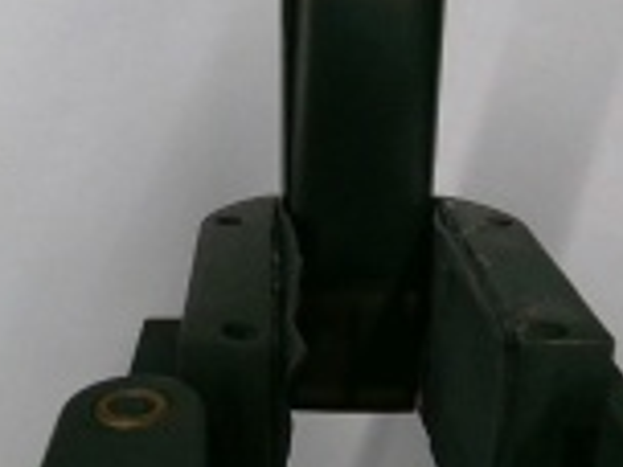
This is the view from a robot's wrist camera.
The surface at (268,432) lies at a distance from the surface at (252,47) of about 10.1 centimetres.
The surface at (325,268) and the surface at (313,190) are 0.8 centimetres apart.
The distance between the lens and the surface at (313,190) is 9.3 centimetres.
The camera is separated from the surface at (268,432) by 7.4 centimetres.
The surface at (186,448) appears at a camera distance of 6.4 centimetres.
